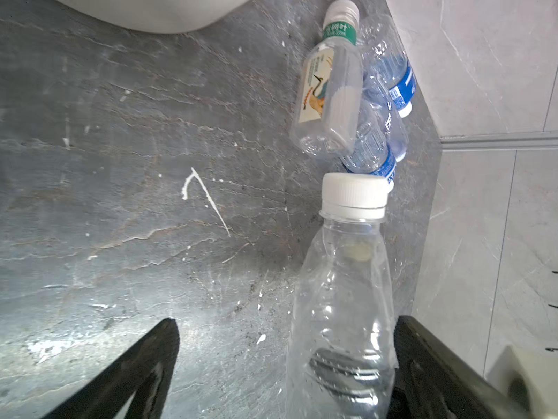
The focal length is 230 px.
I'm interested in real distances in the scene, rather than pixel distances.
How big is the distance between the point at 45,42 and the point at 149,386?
0.562 ft

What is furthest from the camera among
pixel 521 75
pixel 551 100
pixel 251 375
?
pixel 551 100

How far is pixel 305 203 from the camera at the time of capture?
298 millimetres

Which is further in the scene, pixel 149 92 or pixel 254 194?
pixel 254 194

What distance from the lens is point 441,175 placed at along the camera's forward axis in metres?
0.773

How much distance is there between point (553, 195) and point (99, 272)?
3.101ft

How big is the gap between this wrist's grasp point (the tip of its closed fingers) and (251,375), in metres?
0.221

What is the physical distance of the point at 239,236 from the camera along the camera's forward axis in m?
0.236

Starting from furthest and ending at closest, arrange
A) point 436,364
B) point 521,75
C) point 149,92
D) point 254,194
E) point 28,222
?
point 521,75
point 254,194
point 149,92
point 28,222
point 436,364

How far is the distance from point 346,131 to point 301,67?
98 millimetres

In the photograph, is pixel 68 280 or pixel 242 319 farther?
pixel 242 319

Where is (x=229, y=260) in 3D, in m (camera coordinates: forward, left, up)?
(0.232, 0.047, -0.045)

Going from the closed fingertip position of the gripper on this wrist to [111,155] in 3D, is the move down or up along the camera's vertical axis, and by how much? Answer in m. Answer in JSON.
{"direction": "up", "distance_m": 0.080}

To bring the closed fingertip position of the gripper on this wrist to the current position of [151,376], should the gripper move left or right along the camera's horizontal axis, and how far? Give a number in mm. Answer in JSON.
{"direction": "left", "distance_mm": 47}

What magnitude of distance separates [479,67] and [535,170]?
0.365m

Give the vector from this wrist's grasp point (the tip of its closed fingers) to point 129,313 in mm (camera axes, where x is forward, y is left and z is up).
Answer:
(83, 112, -24)

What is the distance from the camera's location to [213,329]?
0.231 m

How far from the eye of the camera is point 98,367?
17.2 cm

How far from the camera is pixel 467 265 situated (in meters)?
0.680

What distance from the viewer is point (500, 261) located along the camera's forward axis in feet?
2.077

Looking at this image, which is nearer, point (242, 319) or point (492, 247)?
point (242, 319)

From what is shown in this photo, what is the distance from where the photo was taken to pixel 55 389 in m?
0.158

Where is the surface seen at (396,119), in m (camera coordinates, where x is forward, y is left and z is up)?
(0.332, -0.174, 0.124)

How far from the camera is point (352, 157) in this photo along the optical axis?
29.4 cm

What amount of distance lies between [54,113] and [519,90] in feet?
2.595

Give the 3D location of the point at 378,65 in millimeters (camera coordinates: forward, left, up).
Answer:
(291, -130, 175)

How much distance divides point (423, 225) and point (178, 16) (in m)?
0.751
